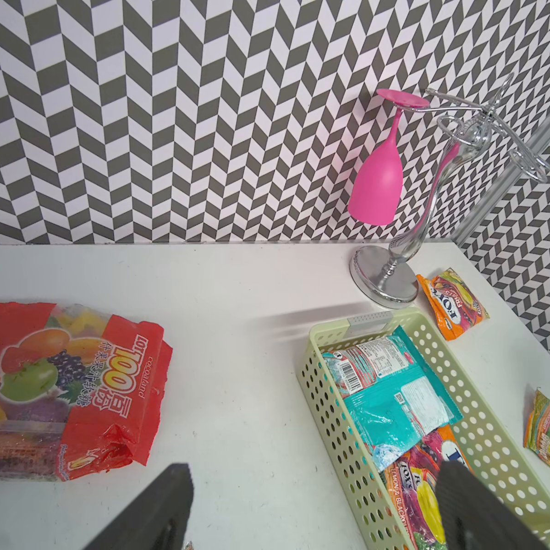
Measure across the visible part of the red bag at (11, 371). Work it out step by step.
Physical size: about 15.7 cm
Edge pixels: (5, 478), (16, 303)
Apparent size = sqrt((16 - 5)^2 + (478 - 303)^2) = 175 px
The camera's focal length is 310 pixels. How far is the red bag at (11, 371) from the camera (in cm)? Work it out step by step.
Depth = focal length * physical size / apparent size = 310 * 15.7 / 175 = 27.8 cm
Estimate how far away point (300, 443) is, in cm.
37.3
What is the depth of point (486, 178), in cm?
76.2
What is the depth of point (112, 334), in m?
0.317
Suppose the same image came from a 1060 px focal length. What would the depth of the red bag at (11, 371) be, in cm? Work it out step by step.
Depth = focal length * physical size / apparent size = 1060 * 15.7 / 175 = 95.1 cm
